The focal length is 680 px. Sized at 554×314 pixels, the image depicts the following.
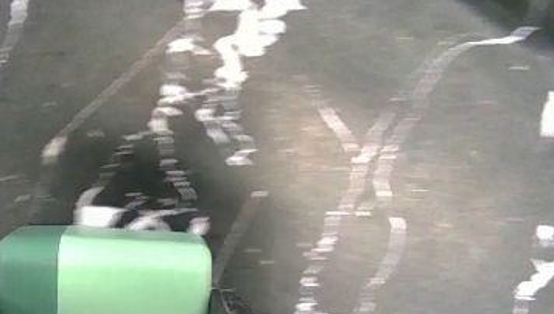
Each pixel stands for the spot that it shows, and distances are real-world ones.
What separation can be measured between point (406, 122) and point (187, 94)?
0.051 metres

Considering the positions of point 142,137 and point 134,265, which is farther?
point 142,137

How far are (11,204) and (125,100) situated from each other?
0.038 meters

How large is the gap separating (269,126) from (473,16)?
5.2cm

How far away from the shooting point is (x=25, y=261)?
13.1 cm

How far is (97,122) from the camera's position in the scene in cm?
15.9

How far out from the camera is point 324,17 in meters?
0.165

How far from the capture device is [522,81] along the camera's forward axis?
0.559 feet

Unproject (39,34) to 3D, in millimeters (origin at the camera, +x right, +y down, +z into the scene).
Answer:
(-57, -30, 157)

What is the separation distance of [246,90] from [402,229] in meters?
0.049

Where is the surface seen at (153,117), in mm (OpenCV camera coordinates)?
(-30, -10, 161)

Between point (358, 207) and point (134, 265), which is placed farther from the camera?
point (358, 207)

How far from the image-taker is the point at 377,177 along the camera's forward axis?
0.549ft

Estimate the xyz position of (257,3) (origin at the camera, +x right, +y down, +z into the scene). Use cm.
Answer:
(-0.5, -3.5, 16.3)

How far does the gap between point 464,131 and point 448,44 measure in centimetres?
2.0

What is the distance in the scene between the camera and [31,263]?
5.15 inches

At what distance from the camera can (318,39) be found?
0.541ft

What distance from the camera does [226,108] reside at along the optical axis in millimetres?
163

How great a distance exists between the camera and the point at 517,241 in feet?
0.562

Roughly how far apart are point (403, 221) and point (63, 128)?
0.277ft

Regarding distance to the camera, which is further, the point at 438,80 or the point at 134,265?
the point at 438,80
